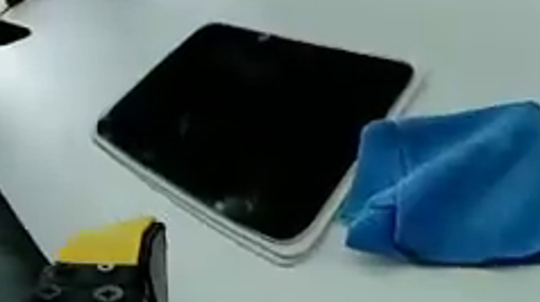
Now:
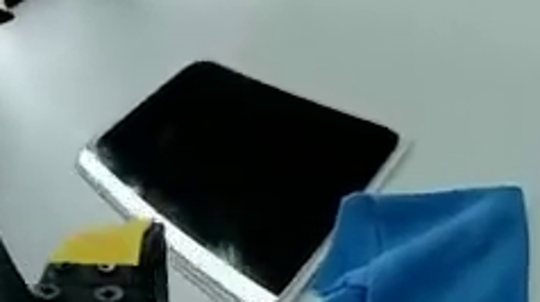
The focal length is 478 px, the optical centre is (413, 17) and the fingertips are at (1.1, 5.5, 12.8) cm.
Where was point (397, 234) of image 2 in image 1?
[422, 155]
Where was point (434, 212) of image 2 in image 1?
[457, 130]
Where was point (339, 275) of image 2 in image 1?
[366, 199]
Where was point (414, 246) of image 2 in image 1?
[440, 163]
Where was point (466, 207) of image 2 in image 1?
[487, 124]
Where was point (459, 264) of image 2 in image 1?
[486, 178]
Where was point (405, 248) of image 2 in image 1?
[431, 166]
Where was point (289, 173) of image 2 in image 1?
[307, 114]
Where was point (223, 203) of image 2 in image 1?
[243, 152]
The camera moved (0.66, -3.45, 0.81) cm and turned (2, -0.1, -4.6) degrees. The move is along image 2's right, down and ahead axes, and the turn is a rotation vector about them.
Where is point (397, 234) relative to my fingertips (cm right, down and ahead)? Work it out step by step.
Same point in image 1: (422, 155)
Lens distortion: too large to triangulate
Depth by eye ≈ 25.3 cm
Right of the camera ≈ -0.9 cm
Down from the camera ≈ 12.4 cm
From the fingertips = (right, down, depth) - fingertips = (-0.9, 12.4, 25.3) - (1.1, 5.5, 12.8) = (-2.0, 6.9, 12.5) cm
Would the fingertips close on that exact spot? no
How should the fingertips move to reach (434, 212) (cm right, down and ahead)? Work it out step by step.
Same point in image 1: (457, 130)
Lens distortion: too large to triangulate
Depth by eye ≈ 26.4 cm
Right of the camera ≈ 1.2 cm
Down from the camera ≈ 11.4 cm
From the fingertips = (right, down, depth) - fingertips = (1.2, 11.4, 26.4) - (1.1, 5.5, 12.8) = (0.1, 5.9, 13.6) cm
Would the fingertips close on that exact spot? no
